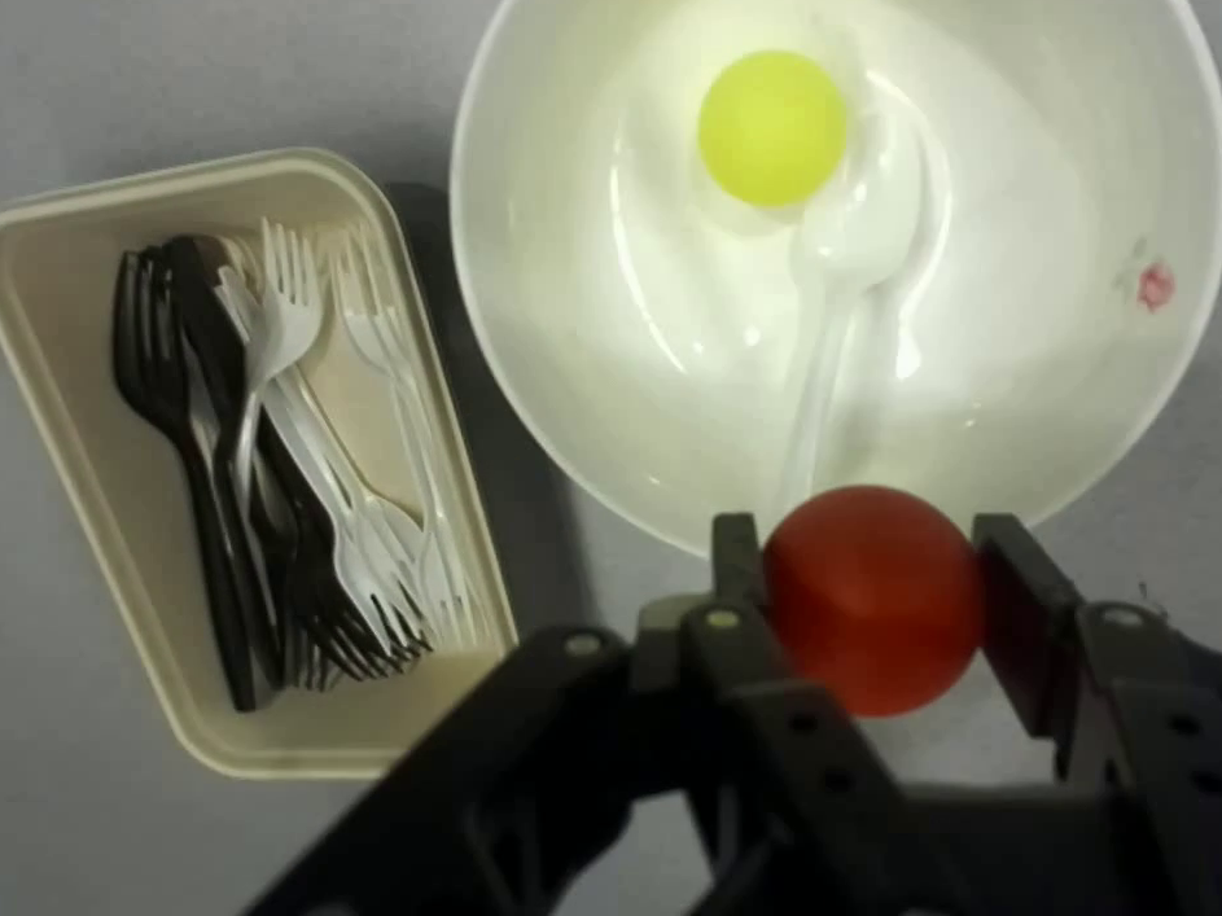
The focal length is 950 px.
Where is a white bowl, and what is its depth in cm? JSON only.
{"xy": [1055, 371], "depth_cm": 25.3}
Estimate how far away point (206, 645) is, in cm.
37.5
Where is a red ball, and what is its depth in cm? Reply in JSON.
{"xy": [874, 600], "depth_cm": 15.0}
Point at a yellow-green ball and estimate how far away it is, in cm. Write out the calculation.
Pixel: (772, 126)
Endpoints: (772, 51), (772, 207)
Span in pixels = 207 - 51 = 156 px
True span: about 4.1 cm
Depth = focal length * true span / span in pixels = 950 * 4.1 / 156 = 25.0 cm
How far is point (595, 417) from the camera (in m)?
0.27
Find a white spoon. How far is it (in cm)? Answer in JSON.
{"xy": [817, 358], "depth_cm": 27.0}
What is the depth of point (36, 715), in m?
0.45
